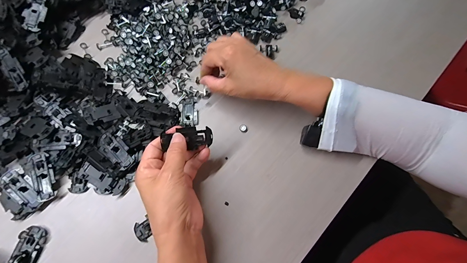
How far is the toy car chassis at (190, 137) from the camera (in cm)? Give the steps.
Opposite edges: (160, 140), (212, 138)
Real size: about 6.8 cm
Apparent size = sqrt((212 - 160)^2 + (140 - 138)^2) = 52 px
Focal length: about 240 px
Depth = focal length * real size / apparent size = 240 * 6.8 / 52 = 31.4 cm
